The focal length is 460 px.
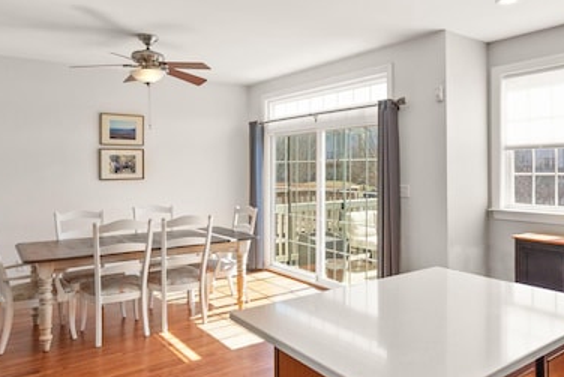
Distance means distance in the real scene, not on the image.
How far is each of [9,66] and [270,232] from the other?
3626mm

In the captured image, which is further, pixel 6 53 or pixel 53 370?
pixel 6 53

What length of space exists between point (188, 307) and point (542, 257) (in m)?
3.42

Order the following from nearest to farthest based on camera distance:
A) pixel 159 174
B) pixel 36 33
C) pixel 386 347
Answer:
pixel 386 347, pixel 36 33, pixel 159 174

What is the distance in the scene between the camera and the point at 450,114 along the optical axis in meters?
3.93

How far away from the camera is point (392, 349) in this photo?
4.38ft

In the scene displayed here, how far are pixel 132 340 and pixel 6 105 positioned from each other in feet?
10.0

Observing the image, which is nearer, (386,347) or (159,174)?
(386,347)

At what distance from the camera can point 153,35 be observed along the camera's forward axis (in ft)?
14.4

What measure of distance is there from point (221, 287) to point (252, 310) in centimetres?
411

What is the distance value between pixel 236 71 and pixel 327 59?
4.28ft

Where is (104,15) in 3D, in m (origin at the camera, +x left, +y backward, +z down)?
(1.40, -3.89, -1.39)

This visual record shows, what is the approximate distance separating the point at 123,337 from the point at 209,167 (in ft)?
9.66

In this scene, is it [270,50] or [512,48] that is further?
[270,50]

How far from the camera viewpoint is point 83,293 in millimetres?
4069

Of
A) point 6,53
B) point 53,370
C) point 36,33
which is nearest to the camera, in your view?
point 53,370

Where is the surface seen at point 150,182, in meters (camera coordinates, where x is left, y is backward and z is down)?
(1.66, -6.23, -0.08)

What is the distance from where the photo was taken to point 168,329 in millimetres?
4336

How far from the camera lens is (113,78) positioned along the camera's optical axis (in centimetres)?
592

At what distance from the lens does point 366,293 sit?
6.35 ft

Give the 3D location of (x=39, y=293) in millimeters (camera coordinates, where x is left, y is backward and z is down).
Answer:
(1878, -3923, 824)

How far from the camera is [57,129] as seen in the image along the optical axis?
5662 millimetres

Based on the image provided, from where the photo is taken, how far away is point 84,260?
3.92 metres
